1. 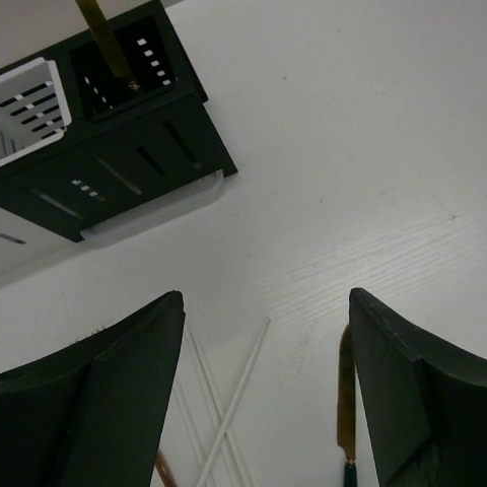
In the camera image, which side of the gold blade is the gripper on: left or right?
left

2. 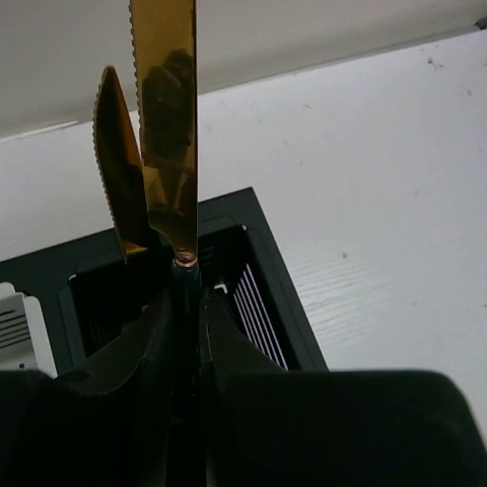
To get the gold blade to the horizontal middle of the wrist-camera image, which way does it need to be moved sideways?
right

